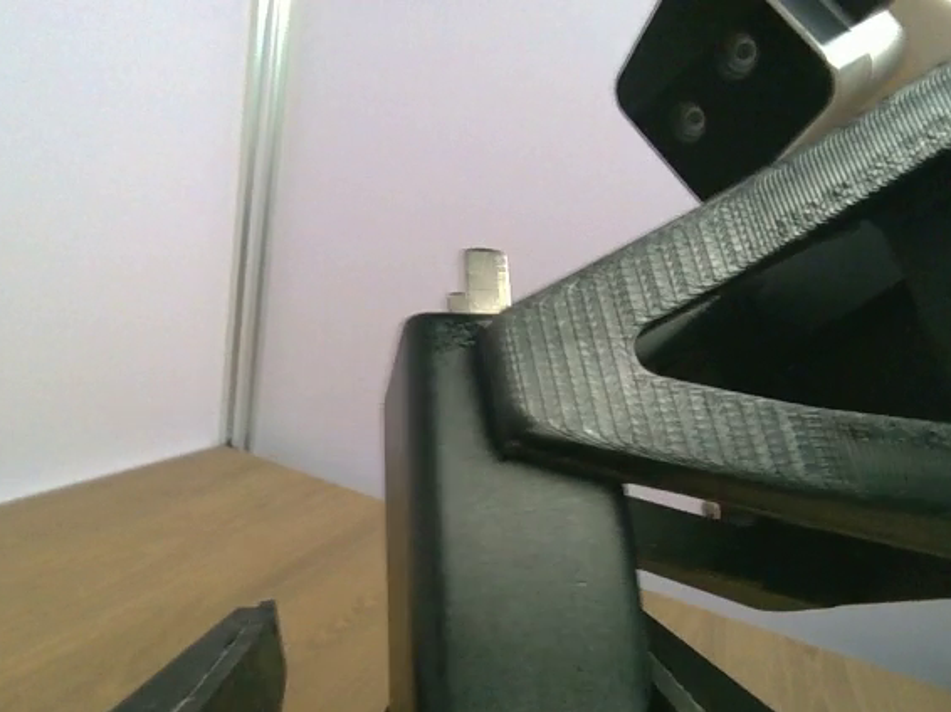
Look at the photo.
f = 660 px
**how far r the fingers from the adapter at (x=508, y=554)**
It measures 3.3 cm.

